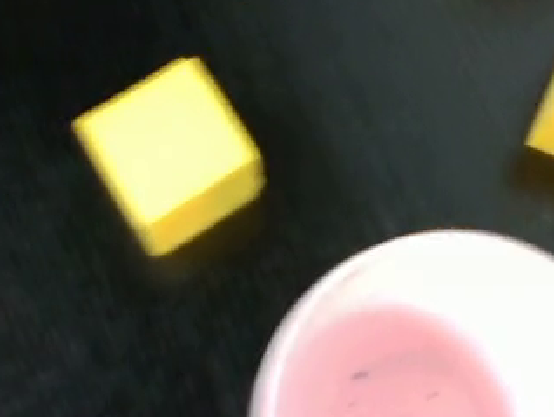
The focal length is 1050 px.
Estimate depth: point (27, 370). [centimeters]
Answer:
35.0
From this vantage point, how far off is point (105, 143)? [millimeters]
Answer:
336
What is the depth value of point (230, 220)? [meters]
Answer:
0.363
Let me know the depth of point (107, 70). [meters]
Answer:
0.378
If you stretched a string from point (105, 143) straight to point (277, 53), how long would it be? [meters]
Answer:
0.078
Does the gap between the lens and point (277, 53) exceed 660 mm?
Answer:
no
